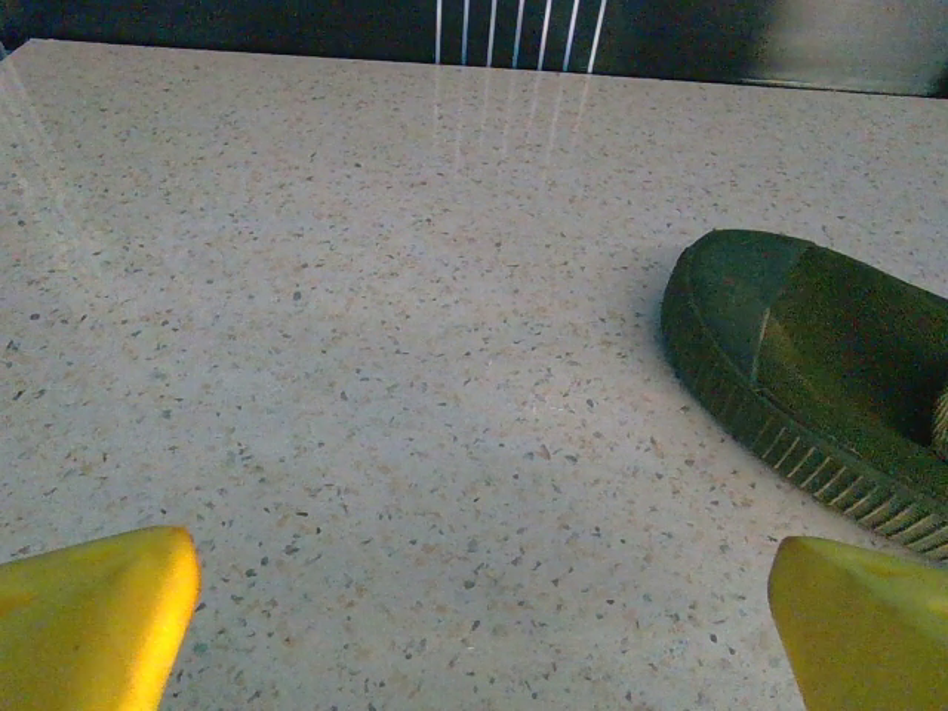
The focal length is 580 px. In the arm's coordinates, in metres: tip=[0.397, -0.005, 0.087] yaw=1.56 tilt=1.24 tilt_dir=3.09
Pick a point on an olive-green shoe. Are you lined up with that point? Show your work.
Olive-green shoe: at (815, 354)
Going straight down, the gripper lands at: (455, 690)
Offset right in the image ≈ 0.116 m
Offset up in the image ≈ 0.094 m
Image right, in the arm's axes = (cos(yaw), sin(yaw)) = (cos(1.56), sin(1.56)) = (0.011, 1.000)
Image up, in the arm's axes = (-sin(yaw), cos(yaw)) = (-1.000, 0.011)
Move = offset right · image right + offset up · image up = 0.116 · (0.011, 1.000) + 0.094 · (-1.000, 0.011) = (-0.093, 0.117) m
New position = tip + move = (0.397, -0.005) + (-0.093, 0.117) = (0.304, 0.112) m
Distance to move = √((-0.093)² + 0.117²) = 0.149 m
Lined up (within 0.02 m)? 0.149 ≥ 0.02, so no
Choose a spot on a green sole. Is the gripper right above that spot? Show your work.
Green sole: at (880, 502)
Going straight down, the gripper lands at: (455, 690)
Offset right in the image ≈ 0.127 m
Offset up in the image ≈ 0.049 m
Image right, in the arm's axes = (cos(yaw), sin(yaw)) = (cos(1.56), sin(1.56)) = (0.011, 1.000)
Image up, in the arm's axes = (-sin(yaw), cos(yaw)) = (-1.000, 0.011)
Move = offset right · image right + offset up · image up = 0.127 · (0.011, 1.000) + 0.049 · (-1.000, 0.011) = (-0.048, 0.128) m
New position = tip + move = (0.397, -0.005) + (-0.048, 0.128) = (0.349, 0.123) m
Distance to move = √((-0.048)² + 0.128²) = 0.137 m
Lined up (within 0.02 m)? 0.137 ≥ 0.02, so no
